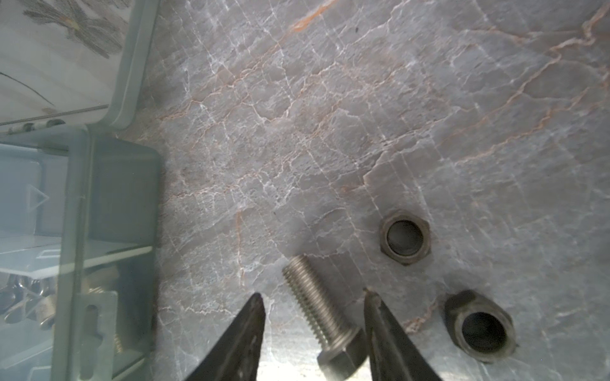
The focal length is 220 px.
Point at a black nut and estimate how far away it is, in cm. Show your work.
Pixel: (479, 324)
Endpoints: (461, 348), (497, 304)
Size in pixels = sqrt((497 - 461)^2 + (348 - 304)^2) = 57 px
Physical size ≈ 2.1 cm
Distance = focal length * physical size / size in pixels = 220 * 2.1 / 57 = 8.1 cm
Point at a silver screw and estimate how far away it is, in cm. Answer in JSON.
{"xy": [342, 356], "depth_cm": 9.1}
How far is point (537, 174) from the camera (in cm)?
9.0
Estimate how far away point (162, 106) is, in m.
0.153
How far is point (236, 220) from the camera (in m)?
0.130
